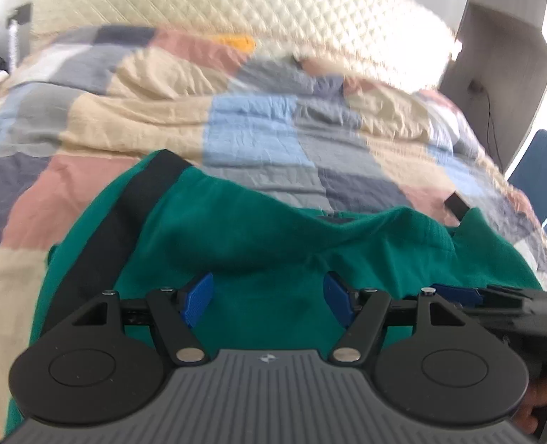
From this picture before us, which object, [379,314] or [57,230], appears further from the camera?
[57,230]

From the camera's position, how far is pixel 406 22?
0.764m

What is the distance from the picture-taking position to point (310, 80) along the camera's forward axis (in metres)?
0.505

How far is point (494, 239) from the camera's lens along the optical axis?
10.73 inches

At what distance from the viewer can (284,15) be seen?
0.688 meters

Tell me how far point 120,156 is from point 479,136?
5.615 ft

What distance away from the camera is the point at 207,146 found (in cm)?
37.3

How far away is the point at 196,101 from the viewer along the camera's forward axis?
0.435 metres

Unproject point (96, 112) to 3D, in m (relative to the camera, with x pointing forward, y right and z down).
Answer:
(0.331, -0.285, -0.174)

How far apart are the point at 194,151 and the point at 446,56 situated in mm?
1324

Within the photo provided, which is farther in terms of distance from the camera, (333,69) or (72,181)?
(333,69)

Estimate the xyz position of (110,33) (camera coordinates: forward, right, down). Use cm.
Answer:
(43.6, -40.1, -46.4)

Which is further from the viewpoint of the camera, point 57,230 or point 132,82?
point 132,82

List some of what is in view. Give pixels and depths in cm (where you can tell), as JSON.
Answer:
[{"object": "grey wall panel", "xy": [499, 74]}, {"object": "patchwork quilt", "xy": [255, 134], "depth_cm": 43.3}, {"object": "black strip", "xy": [127, 219]}, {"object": "large green garment", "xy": [269, 233]}]

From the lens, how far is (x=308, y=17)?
70.8 cm

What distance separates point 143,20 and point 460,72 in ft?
4.961

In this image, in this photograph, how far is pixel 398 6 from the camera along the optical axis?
0.708 metres

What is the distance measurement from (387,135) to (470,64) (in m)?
1.135
